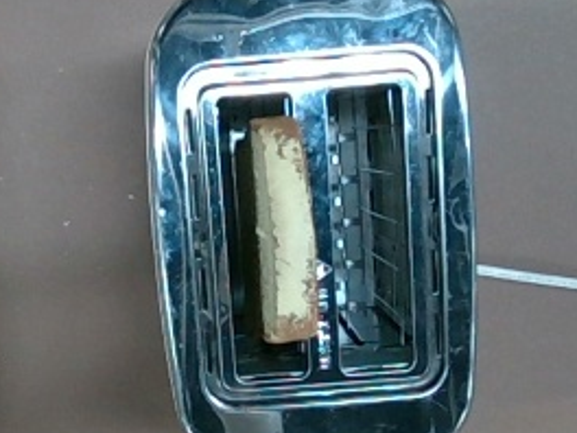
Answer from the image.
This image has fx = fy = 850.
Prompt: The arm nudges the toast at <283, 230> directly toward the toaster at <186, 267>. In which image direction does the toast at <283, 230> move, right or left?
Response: left

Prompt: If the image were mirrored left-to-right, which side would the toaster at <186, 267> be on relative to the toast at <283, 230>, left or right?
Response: right

